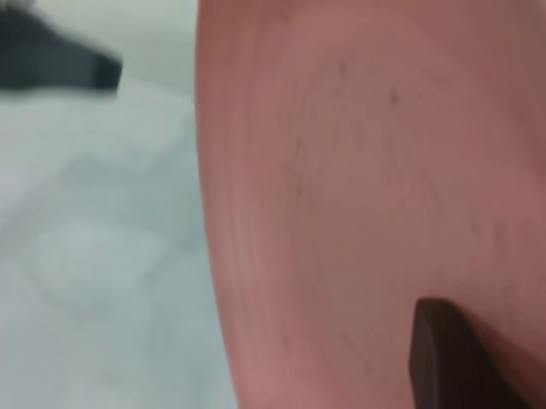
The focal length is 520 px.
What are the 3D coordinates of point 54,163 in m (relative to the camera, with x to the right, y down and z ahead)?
(-0.232, -0.049, 0.565)

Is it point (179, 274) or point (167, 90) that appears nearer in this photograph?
point (179, 274)

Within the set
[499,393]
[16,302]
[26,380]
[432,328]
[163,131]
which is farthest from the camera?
[163,131]

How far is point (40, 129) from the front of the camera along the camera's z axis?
0.61 meters

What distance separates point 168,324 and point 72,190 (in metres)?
0.21

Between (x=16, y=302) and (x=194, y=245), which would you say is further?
(x=16, y=302)

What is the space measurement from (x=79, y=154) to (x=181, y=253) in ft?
0.66

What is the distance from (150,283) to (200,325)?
6.5 centimetres

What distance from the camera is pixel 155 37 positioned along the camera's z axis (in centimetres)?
61.9

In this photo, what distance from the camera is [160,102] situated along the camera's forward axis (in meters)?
0.55

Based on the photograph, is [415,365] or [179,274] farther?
[179,274]

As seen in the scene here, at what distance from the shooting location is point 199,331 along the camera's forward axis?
1.267 feet

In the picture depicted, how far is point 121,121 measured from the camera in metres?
0.56

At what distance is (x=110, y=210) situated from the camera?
49.2cm

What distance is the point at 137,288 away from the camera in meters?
0.43

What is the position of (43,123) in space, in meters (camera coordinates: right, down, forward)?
(-0.265, -0.100, 0.615)

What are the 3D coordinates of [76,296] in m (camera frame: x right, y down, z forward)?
(-0.165, 0.075, 0.449)

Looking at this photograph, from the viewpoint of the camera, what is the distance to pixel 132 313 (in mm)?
417

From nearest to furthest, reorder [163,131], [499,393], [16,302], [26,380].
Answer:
[499,393], [26,380], [16,302], [163,131]

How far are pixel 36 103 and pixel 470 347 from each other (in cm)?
65.2

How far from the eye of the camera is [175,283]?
41.8cm

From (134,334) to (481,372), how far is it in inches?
13.82

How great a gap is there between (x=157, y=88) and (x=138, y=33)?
11.9cm
